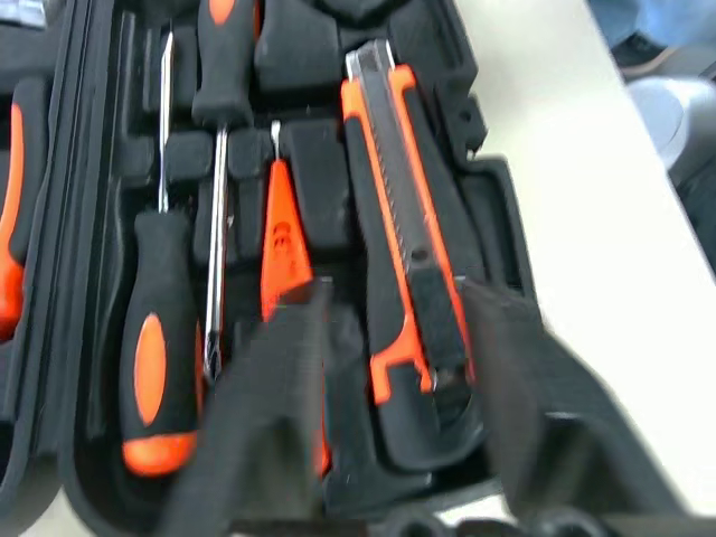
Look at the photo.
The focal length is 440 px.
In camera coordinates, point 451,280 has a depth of 5.3 inches.
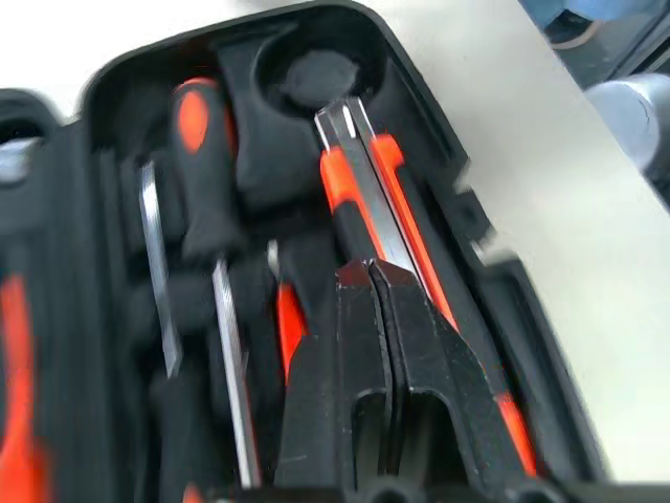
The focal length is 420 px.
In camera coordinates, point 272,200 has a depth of 6.5 inches.
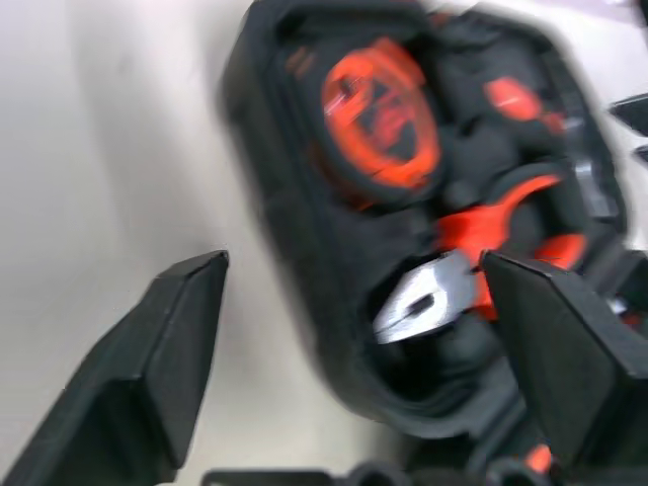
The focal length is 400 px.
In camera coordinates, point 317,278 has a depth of 4.6 inches.
